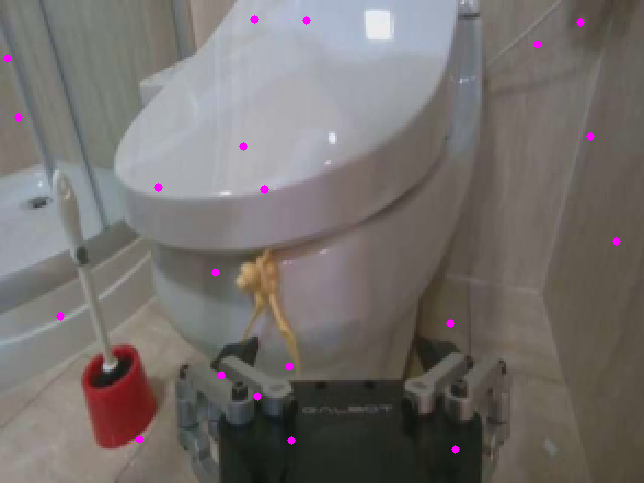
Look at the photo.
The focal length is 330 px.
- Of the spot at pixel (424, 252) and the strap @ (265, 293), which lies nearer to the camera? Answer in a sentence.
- The strap @ (265, 293) is the nearer one.
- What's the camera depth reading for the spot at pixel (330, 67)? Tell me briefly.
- Looks like 37.1 centimetres.
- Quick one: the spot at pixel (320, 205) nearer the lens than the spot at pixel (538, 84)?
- Yes.
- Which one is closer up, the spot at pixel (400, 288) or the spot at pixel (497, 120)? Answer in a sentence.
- Pretty sure it's the spot at pixel (400, 288).
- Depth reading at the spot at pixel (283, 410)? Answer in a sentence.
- The depth is 12.5 centimetres.
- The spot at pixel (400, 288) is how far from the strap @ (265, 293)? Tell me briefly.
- roughly 14.6 centimetres
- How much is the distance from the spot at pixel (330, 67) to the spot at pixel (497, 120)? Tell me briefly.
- Around 54.6 centimetres, point to point.
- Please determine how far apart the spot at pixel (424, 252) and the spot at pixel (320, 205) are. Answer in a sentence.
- That's roughly 15.9 centimetres.
